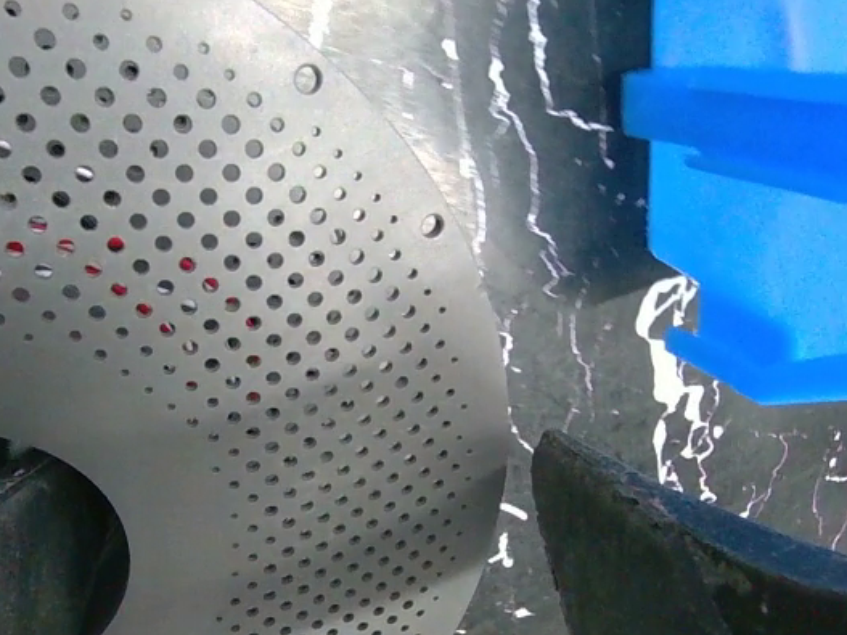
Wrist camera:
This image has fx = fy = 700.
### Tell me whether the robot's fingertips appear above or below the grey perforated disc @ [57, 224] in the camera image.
below

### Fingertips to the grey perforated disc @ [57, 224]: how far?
3.0 inches

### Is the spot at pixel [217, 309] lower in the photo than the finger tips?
no

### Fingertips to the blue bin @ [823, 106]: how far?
4.5 inches

